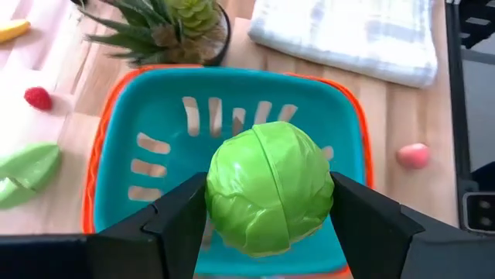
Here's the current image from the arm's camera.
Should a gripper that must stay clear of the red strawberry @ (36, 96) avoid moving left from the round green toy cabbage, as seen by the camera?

yes

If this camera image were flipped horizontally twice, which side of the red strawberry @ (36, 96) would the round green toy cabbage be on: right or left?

right

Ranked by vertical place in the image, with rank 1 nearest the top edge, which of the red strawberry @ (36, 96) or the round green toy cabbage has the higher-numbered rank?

the round green toy cabbage

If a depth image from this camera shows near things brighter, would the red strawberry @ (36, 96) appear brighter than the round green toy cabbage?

no

